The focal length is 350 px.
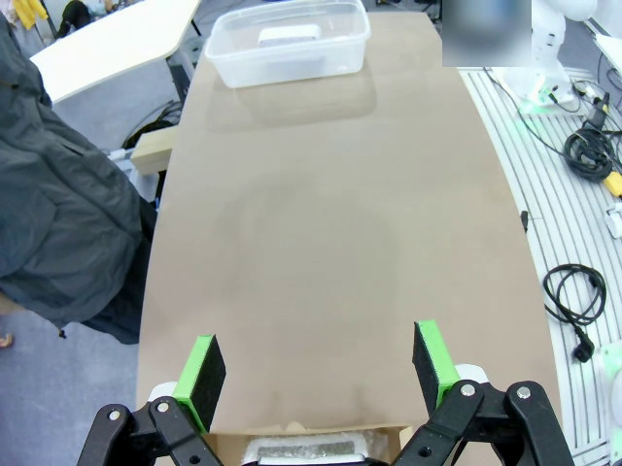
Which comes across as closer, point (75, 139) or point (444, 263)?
point (444, 263)

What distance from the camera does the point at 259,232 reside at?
0.53m

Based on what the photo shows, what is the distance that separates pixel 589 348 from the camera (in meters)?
0.47

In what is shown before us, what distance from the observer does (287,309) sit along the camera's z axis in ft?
1.56

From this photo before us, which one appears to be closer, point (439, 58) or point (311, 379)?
point (311, 379)

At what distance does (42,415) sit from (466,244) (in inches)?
81.15

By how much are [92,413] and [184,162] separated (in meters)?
1.43

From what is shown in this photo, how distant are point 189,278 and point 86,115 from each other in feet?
8.51

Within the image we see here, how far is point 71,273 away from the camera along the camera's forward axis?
0.52 metres

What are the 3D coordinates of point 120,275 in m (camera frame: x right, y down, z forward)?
(-0.385, 0.073, 0.626)

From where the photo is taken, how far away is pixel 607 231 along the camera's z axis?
0.59 m

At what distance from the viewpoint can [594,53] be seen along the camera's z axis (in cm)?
177.1

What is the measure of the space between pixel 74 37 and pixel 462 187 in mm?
1630

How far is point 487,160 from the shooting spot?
0.55 meters

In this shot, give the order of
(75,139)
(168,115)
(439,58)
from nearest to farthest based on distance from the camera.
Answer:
(75,139), (439,58), (168,115)

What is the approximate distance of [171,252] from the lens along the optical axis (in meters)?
0.54

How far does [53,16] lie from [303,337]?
14.569 ft

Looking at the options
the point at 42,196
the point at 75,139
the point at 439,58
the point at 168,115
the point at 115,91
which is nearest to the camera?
the point at 42,196

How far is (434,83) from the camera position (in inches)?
25.31

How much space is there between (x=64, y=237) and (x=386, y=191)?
0.54m

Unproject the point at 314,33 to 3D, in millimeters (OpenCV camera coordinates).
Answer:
(0, -428, 654)

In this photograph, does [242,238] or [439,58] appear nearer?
[242,238]

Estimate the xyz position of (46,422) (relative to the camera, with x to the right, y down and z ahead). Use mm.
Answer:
(-1399, 964, 1271)
